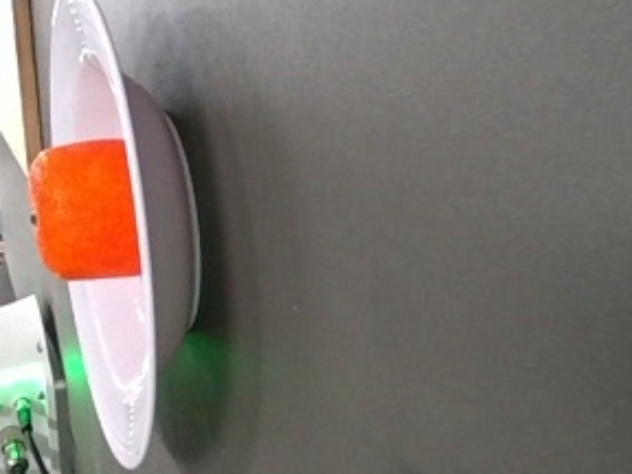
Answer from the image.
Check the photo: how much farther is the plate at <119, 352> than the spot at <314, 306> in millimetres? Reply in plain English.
187 millimetres, approximately.
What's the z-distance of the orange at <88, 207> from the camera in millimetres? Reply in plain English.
It's 357 millimetres away.
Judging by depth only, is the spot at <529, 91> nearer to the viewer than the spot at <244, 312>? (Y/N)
Y.
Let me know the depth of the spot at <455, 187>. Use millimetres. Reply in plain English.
It's 175 millimetres away.
